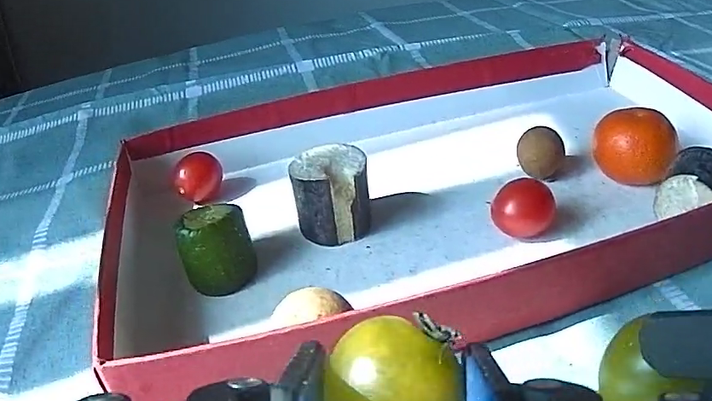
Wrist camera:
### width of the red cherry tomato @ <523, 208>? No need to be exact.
about 3 centimeters

